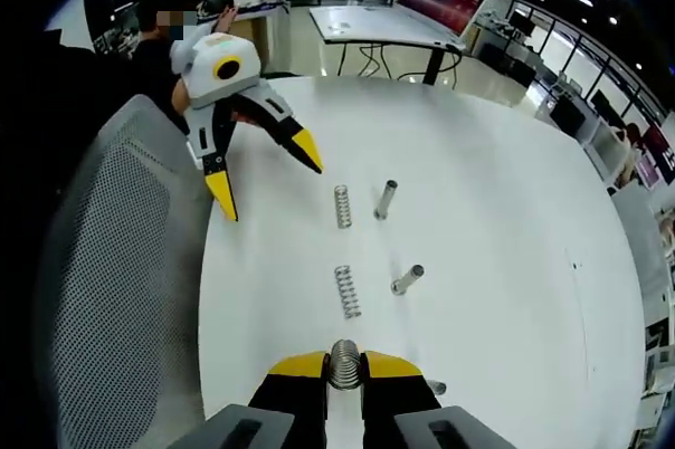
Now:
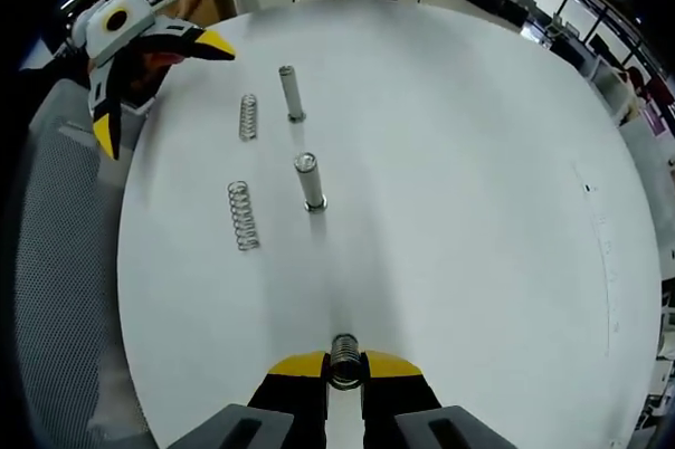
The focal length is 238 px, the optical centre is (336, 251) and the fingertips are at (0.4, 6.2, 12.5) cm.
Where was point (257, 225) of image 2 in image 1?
[357, 299]
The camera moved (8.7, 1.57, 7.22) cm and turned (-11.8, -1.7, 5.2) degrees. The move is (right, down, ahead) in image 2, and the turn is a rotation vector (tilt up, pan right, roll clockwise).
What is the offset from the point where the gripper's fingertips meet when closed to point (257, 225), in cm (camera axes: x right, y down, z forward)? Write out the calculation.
In image 1: (357, 299)
Lens distortion: small
Without the rotation = (357, 299) rotated by (11.8, 1.7, -5.2) degrees = (366, 247)
Disparity in x = 366 - 257 = 109 px
Pixels from centre = 366 - 336 = 30 px
Depth = (focal length * move right - pixels from centre * move ahead) / disparity = (238 * 8.7 - 30 * 7.22) / 109 = (2070.6 - 216.6) / 109 = 1854 / 109 = 17.0 cm
Right of the camera ~ -5.9 cm
Down from the camera ~ -2.0 cm
From the fingertips = (right, down, depth) - fingertips = (-5.9, -2.0, 17.0) - (0.4, 6.2, 12.5) = (-6.3, -8.2, 4.5) cm
If I closed now, would that point be between the fingertips? no
